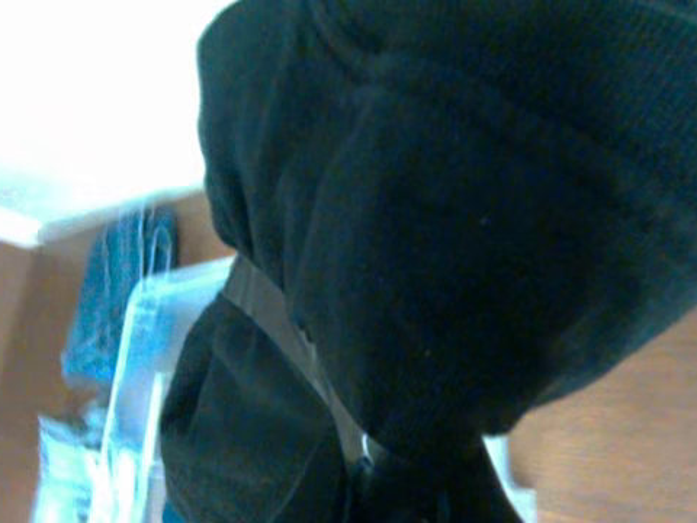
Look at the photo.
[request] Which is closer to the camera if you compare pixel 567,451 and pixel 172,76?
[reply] pixel 567,451
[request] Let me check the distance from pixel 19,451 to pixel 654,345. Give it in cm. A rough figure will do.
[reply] 94 cm
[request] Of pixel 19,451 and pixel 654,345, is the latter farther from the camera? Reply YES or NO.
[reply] NO
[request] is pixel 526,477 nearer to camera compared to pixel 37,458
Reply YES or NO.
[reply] YES
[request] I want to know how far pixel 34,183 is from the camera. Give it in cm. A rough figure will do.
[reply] 77 cm
